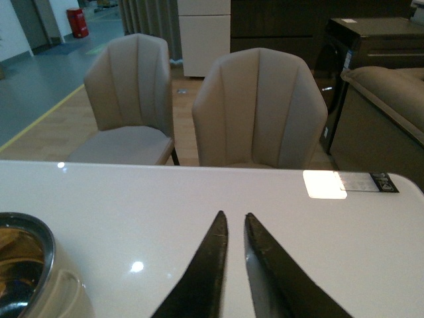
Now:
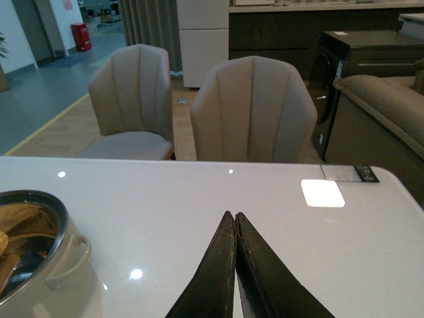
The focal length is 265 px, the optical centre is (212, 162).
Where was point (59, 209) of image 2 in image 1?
[46, 236]
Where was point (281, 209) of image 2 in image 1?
[292, 221]
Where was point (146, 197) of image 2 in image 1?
[145, 207]
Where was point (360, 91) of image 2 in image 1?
[370, 84]
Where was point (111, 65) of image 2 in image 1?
[107, 56]
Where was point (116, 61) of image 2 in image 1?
[112, 52]
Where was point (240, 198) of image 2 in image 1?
[247, 208]
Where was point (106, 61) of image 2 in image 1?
[102, 52]
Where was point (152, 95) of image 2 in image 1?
[151, 89]
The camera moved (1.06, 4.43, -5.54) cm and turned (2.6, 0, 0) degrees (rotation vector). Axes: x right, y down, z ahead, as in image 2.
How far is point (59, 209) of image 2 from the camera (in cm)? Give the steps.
Match in image 1: (46, 236)
Lens distortion: small
With the camera's turn undone = (46, 236) rotated by (-2.6, 0, 0) degrees = (44, 249)
Parallax in y = 249 - 209 = 40 px
Pixels from centre = 249 - 162 = 87 px
Depth = (focal length * move down - pixels from centre * move ahead) / parallax = (265 * 4.43 - 87 * (-5.54)) / 40 = (1173.95 - (-481.98)) / 40 = 1655.93 / 40 = 41.4 cm
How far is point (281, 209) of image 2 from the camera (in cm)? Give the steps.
Match in image 1: (292, 221)
Lens distortion: small
With the camera's turn undone = (292, 221) rotated by (-2.6, 0, 0) degrees = (293, 234)
Parallax in y = 234 - 209 = 25 px
Pixels from centre = 234 - 162 = 72 px
Depth = (focal length * move down - pixels from centre * move ahead) / parallax = (265 * 4.43 - 72 * (-5.54)) / 25 = (1173.95 - (-398.88)) / 25 = 1572.83 / 25 = 62.9 cm
